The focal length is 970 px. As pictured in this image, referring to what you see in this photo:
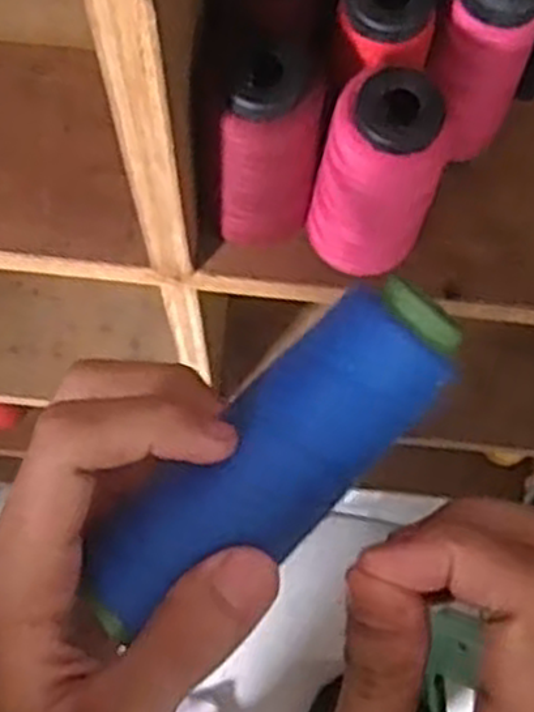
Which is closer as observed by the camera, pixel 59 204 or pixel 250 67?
pixel 250 67

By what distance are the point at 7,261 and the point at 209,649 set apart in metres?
0.242

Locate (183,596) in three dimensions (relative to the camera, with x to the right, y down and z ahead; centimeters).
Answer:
(-2.0, 5.7, 23.5)

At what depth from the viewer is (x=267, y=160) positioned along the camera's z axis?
1.120ft

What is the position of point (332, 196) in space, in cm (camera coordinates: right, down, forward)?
(2.4, -6.0, 35.7)

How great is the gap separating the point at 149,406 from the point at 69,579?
0.047 metres

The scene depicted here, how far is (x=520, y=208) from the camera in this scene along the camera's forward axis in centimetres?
42.0

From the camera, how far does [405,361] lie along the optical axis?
235mm

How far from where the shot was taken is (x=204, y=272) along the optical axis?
1.375ft

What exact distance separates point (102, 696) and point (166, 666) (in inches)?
0.66

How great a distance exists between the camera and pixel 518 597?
0.681 feet

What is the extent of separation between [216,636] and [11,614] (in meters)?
0.048

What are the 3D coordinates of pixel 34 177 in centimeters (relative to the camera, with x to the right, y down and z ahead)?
(-10.3, -8.0, 42.4)

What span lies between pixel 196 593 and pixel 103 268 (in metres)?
0.219

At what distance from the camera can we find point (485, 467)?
100.9cm

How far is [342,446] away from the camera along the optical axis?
9.51 inches

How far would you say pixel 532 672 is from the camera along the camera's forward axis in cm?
20.6

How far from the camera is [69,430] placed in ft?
0.734

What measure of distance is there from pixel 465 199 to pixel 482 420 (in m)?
0.330
